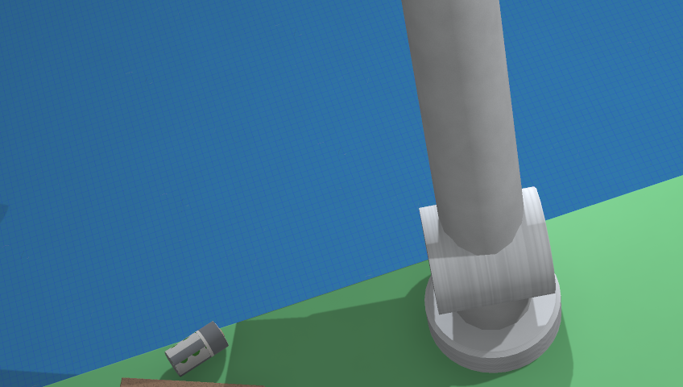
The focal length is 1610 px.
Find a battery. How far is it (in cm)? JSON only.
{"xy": [196, 348], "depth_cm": 138.6}
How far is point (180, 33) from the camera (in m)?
2.458
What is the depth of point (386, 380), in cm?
137.2
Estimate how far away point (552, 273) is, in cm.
126.7
